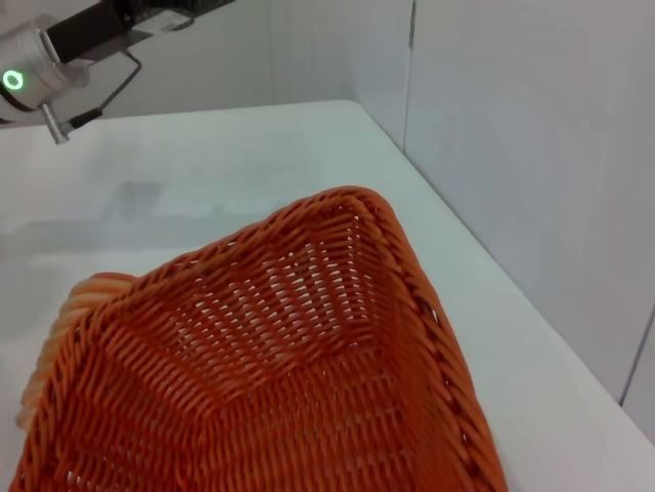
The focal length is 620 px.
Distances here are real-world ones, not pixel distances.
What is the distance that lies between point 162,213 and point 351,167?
0.689ft

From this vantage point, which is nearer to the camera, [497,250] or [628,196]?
[628,196]

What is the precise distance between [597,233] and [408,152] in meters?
0.328

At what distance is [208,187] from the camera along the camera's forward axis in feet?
2.103

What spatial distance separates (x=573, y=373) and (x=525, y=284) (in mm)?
92

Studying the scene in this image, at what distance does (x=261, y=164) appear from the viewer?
68.5 cm

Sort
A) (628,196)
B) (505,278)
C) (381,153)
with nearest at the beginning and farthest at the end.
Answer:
(628,196)
(505,278)
(381,153)

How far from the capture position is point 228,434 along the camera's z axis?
1.242 ft

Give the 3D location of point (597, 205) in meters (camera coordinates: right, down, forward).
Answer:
(0.168, -0.027, 0.400)

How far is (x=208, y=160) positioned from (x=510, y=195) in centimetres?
34.5

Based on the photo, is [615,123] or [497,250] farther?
[497,250]

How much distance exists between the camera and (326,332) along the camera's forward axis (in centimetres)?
40.8

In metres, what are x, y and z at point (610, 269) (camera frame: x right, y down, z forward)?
(0.175, 0.014, 0.397)

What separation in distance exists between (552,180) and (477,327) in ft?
0.390

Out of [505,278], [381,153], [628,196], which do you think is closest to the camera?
[628,196]

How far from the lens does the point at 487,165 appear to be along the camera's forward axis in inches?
20.90

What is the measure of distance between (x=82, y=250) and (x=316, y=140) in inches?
12.10

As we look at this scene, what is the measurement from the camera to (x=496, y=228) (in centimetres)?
53.3

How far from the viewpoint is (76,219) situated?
58.6cm

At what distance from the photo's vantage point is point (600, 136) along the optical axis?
1.269 ft

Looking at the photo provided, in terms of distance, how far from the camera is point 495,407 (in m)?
0.398

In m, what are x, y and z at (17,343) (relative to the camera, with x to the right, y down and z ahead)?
(-0.225, 0.068, 0.445)

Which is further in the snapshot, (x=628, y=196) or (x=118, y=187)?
(x=118, y=187)
